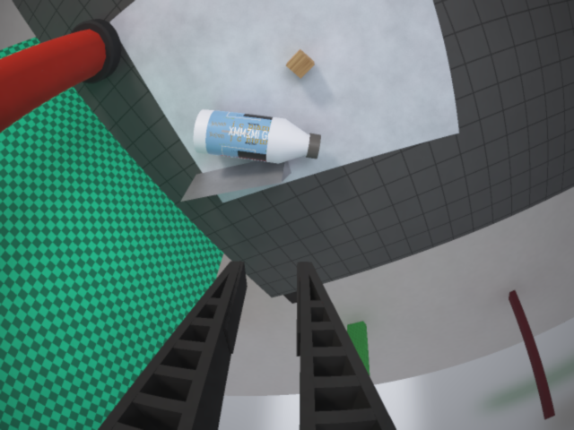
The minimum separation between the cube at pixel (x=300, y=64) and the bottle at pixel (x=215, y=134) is 5.2cm.
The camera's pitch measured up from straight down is 41 degrees.
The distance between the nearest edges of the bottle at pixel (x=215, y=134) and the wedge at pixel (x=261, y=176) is 0.8cm.
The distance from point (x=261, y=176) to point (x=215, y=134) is 7.8cm.
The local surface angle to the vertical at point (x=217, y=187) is 0 degrees.
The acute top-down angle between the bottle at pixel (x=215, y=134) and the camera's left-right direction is 7 degrees.
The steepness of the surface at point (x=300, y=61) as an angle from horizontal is 1 degree.
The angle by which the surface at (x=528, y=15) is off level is 0 degrees.
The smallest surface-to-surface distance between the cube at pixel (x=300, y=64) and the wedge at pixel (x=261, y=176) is 11.2cm.
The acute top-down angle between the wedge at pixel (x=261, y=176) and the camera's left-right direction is 15 degrees.
